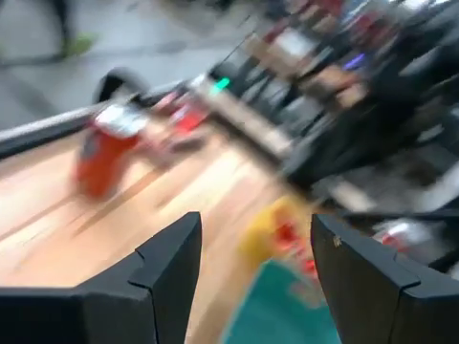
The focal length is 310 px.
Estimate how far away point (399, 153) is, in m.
0.375
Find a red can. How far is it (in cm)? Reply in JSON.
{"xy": [118, 123], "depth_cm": 36.3}
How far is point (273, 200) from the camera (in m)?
0.648
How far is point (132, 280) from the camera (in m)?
0.061
